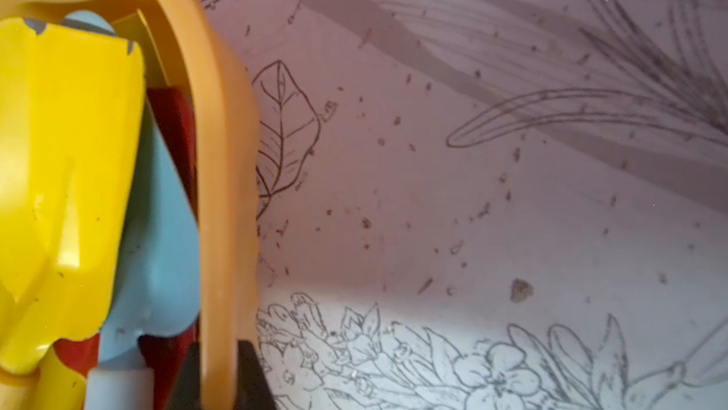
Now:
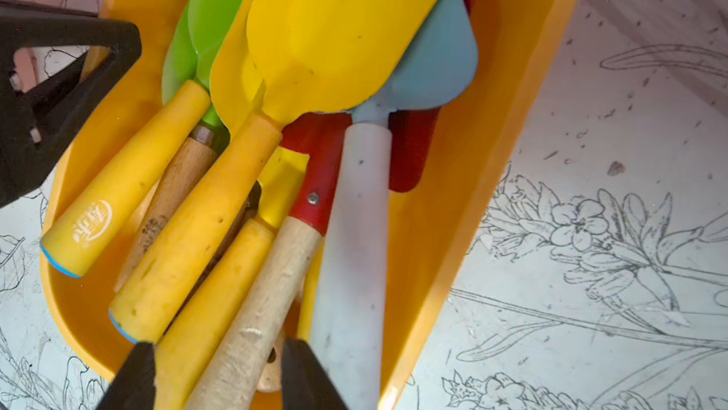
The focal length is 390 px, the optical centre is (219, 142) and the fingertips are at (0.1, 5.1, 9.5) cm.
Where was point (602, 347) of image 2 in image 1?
out of view
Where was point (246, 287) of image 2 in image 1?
out of view
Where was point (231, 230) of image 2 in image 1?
out of view
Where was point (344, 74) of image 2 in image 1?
[93, 274]
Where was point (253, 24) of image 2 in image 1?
out of view
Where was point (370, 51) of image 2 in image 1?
[108, 240]
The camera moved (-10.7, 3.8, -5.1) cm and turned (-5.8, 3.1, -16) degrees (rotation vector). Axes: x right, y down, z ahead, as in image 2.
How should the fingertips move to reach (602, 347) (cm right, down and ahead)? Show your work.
Same point in image 1: out of view, so can't triangulate
Depth: about 17.4 cm
Right of the camera: about 17.2 cm
Down from the camera: about 8.5 cm
From the fingertips = (right, down, depth) - fingertips = (17.2, 8.5, 17.4) - (0.1, 5.1, 9.5) = (17.1, 3.4, 7.9) cm
Is that point where the fingertips would close? no
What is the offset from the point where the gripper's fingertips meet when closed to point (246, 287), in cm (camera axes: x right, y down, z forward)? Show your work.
Same point in image 1: out of view, so can't triangulate
Depth: about 14.3 cm
Right of the camera: about 1.0 cm
Down from the camera: about 4.9 cm
From the fingertips = (right, down, depth) - fingertips = (1.0, 4.9, 14.3) - (0.1, 5.1, 9.5) = (0.9, -0.2, 4.8) cm
Is that point where the fingertips would close? no
